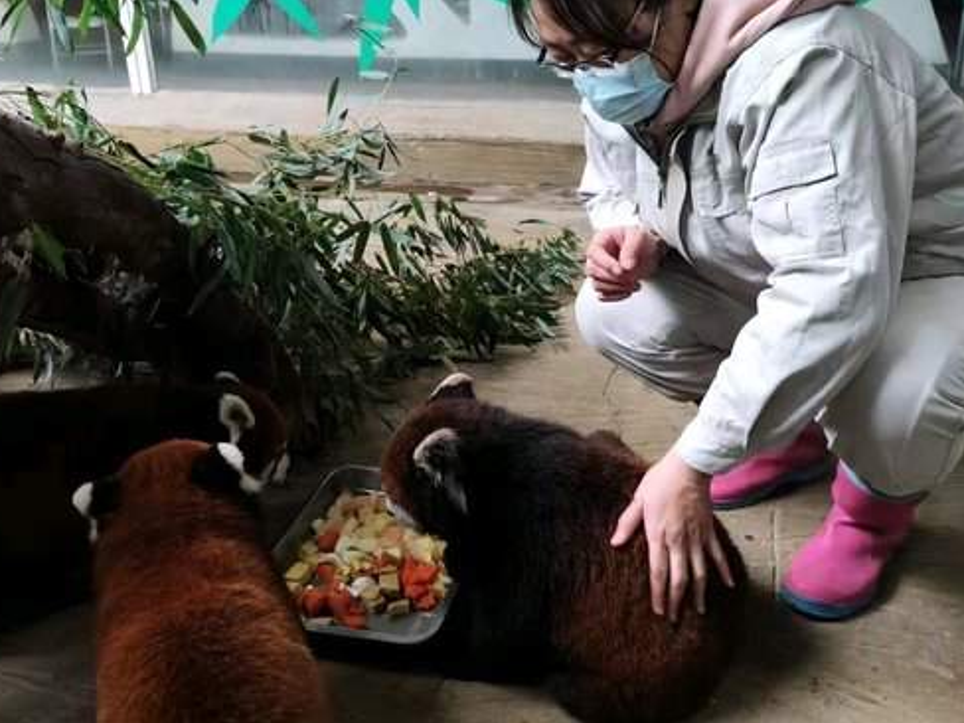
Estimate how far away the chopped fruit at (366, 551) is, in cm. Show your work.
Edge pixels: (284, 578), (449, 578)
Real span ≈ 32.5 cm
Span in pixels = 449 - 284 = 165 px
Focal length ≈ 1050 px
Depth = focal length * real span / span in pixels = 1050 * 32.5 / 165 = 206.8 cm
